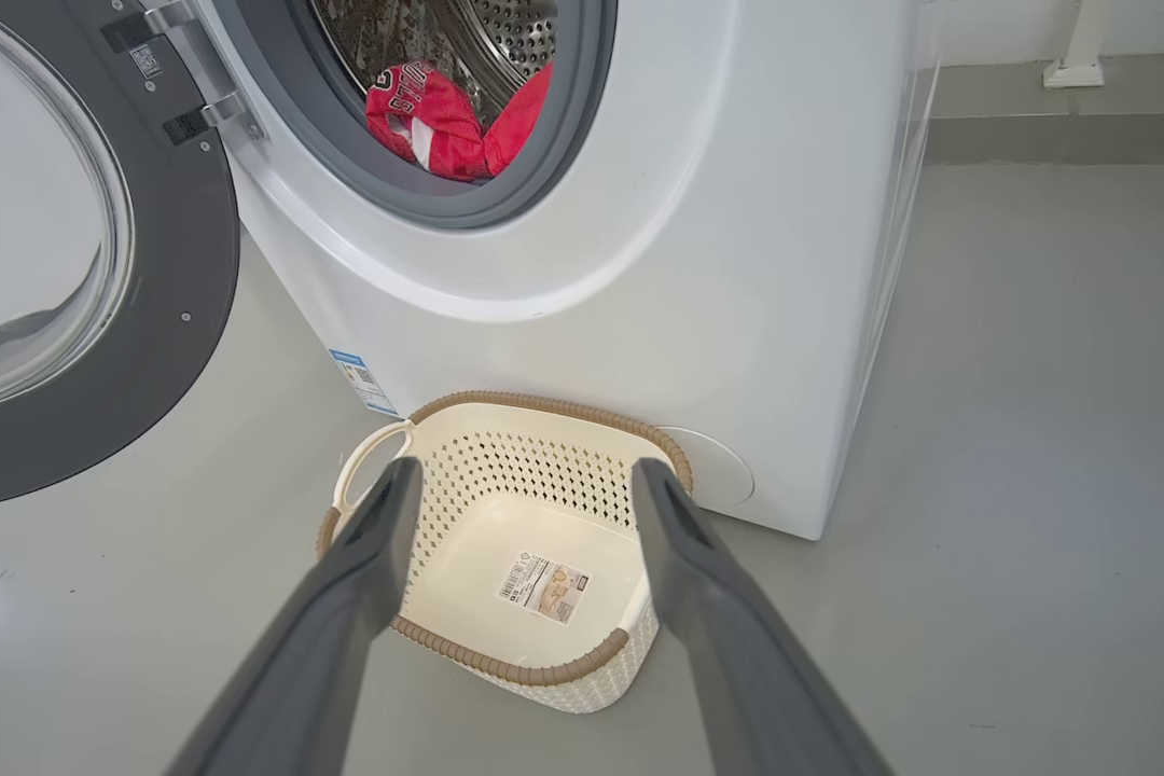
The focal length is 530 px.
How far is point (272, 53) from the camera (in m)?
0.41
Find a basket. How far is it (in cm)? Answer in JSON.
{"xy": [526, 591], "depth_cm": 48.6}
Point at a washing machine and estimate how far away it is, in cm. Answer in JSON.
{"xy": [651, 278], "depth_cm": 33.0}
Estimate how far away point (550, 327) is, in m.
0.41
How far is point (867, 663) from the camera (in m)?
0.37
